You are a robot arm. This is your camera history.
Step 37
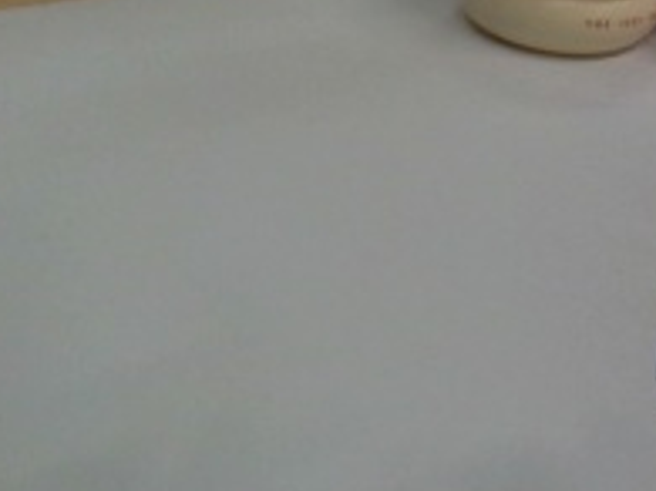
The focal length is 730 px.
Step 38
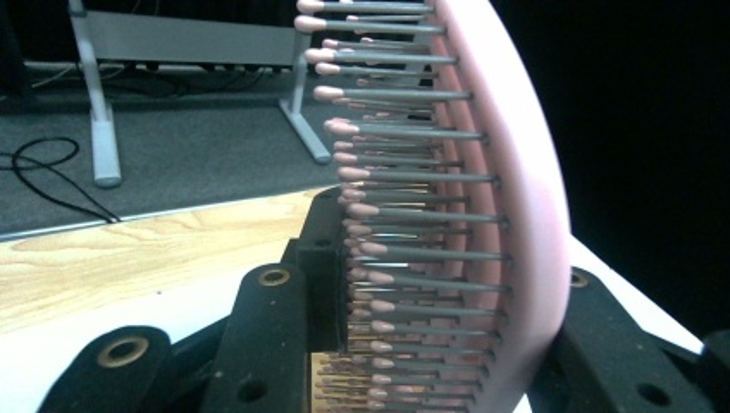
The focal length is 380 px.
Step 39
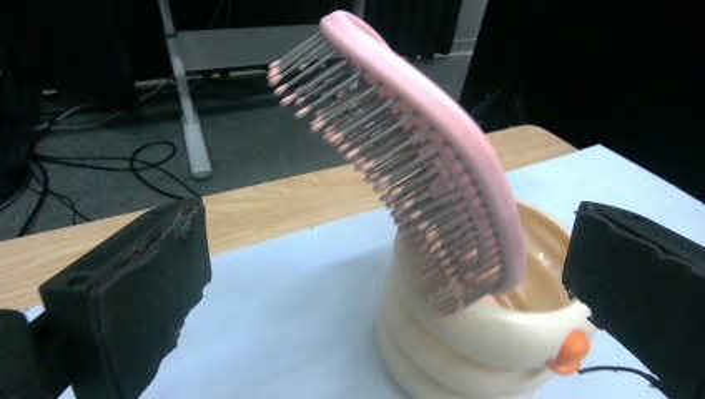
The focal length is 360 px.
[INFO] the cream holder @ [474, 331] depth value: 150 mm
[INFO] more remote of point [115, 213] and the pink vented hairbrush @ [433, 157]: point [115, 213]
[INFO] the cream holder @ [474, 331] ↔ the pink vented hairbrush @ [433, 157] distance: 94 mm
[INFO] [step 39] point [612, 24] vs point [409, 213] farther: point [612, 24]
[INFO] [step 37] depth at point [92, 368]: 202 mm
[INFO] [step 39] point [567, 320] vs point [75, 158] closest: point [567, 320]
